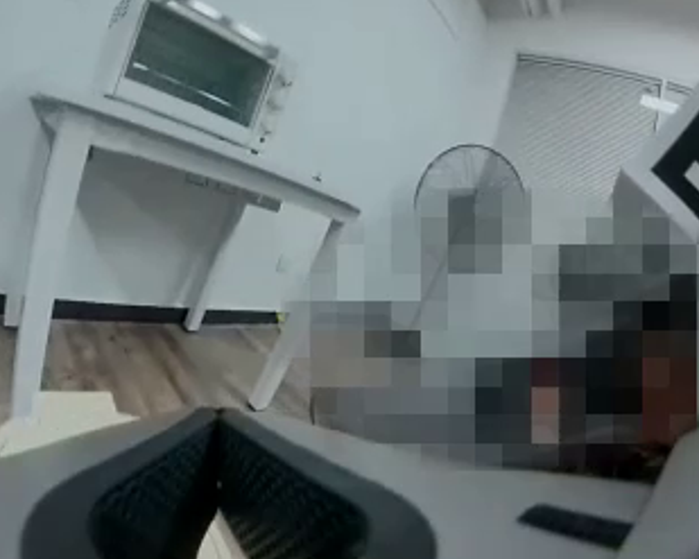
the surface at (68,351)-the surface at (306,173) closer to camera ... The surface at (68,351).
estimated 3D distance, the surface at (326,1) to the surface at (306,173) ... 77.1 centimeters.
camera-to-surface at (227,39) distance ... 57.5 centimeters.
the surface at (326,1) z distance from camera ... 122.6 centimeters.
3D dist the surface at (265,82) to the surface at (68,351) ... 97.8 centimeters.
